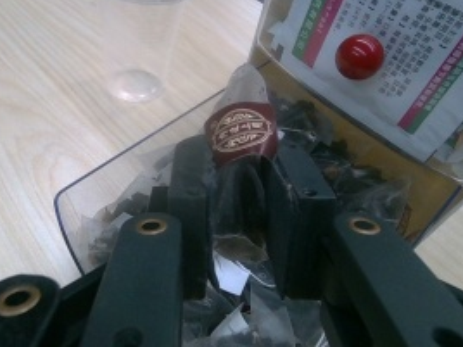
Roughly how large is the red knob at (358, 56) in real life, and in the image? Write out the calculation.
True size ~ 1.7 cm
Opposite edges: (343, 41), (375, 73)
Size in pixels = sqrt((375 - 343)**2 + (73 - 41)**2) = 45 px
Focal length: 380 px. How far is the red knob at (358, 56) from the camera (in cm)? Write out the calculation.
Distance from the camera = focal length * true size / size in pixels = 380 * 1.7 / 45 = 14.4 cm
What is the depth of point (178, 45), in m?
0.383
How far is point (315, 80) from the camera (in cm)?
17.3
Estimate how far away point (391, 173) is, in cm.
20.0
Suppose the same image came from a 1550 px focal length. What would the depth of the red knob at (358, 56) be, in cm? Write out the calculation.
Distance from the camera = focal length * true size / size in pixels = 1550 * 1.7 / 45 = 58.6 cm
